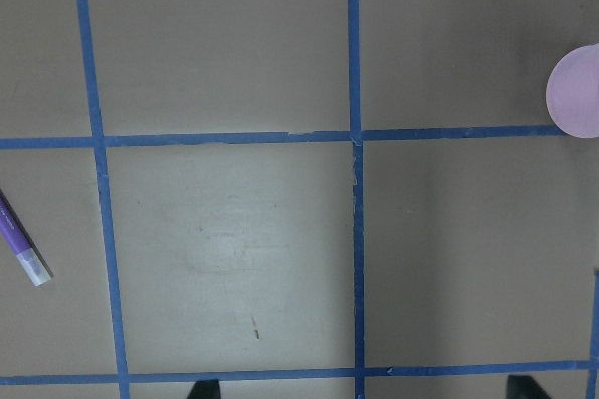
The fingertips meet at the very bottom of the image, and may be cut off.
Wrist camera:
sideways and up-down gripper shift to the pen = 0.30 m left / 0.00 m up.
the pen along-axis offset from the gripper tips = 0.28 m.
